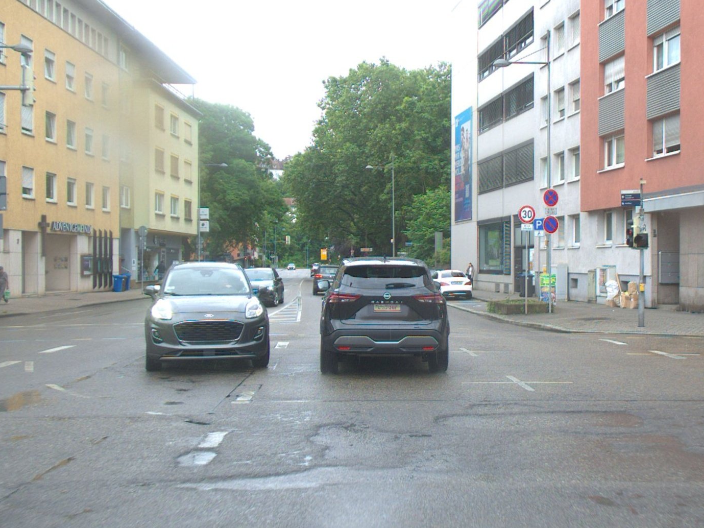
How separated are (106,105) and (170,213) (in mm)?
10868

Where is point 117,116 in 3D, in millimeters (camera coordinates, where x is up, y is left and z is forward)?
(8698, 14439, 52209)

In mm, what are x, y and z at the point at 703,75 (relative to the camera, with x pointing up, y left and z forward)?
(5476, -10720, 24476)

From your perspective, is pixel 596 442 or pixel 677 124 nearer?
pixel 596 442

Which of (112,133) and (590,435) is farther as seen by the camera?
(112,133)

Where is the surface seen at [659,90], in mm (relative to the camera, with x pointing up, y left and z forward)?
(5578, -10344, 27107)

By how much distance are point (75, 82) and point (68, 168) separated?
470cm

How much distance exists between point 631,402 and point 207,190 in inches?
2922

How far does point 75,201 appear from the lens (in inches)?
1815

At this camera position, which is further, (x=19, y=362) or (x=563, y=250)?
(x=563, y=250)

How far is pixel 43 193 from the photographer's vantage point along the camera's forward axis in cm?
4197

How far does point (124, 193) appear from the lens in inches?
2124

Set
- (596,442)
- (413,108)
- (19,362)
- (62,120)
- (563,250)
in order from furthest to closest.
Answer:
1. (413,108)
2. (62,120)
3. (563,250)
4. (19,362)
5. (596,442)

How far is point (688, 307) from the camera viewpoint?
25999mm

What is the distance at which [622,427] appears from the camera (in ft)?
24.6

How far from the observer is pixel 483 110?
49232mm

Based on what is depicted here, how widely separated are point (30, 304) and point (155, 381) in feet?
85.6

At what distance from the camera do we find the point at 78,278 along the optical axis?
46382 mm

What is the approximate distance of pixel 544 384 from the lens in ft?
33.3

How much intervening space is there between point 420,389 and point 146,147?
48.7 meters

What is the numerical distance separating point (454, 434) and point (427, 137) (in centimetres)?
6807

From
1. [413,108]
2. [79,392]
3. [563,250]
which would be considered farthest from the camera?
[413,108]

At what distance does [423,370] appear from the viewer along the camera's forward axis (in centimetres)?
1099
